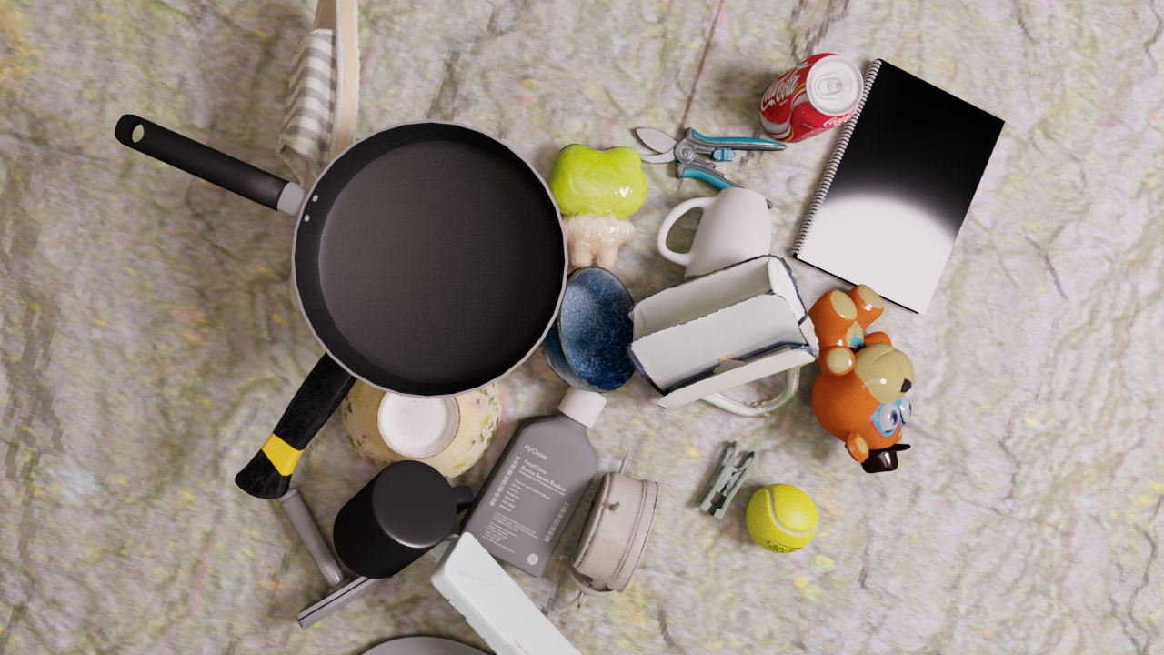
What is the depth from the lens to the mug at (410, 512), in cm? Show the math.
Edges: (346, 566), (444, 476)
Actual size across the line of sight ≈ 11.7 cm
Size in pixels = sqrt((444 - 346)^2 + (566 - 476)^2) = 133 px
Focal length ≈ 830 px
Distance from the camera = focal length * actual size / size in pixels = 830 * 11.7 / 133 = 73.0 cm
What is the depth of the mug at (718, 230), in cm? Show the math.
Edges: (656, 248), (769, 212)
Actual size across the line of sight ≈ 10.9 cm
Size in pixels = sqrt((769 - 656)^2 + (248 - 212)^2) = 119 px
Distance from the camera = focal length * actual size / size in pixels = 830 * 10.9 / 119 = 76.0 cm
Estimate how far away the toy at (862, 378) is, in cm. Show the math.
Edges: (863, 284), (866, 472)
Actual size across the line of sight ≈ 17.6 cm
Size in pixels = sqrt((866 - 863)^2 + (472 - 284)^2) = 188 px
Distance from the camera = focal length * actual size / size in pixels = 830 * 17.6 / 188 = 77.7 cm
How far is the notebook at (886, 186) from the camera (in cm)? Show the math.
Edges: (936, 86), (852, 284)
Actual size across the line of sight ≈ 21.0 cm
Size in pixels = sqrt((936 - 852)^2 + (284 - 86)^2) = 215 px
Distance from the camera = focal length * actual size / size in pixels = 830 * 21.0 / 215 = 81.1 cm
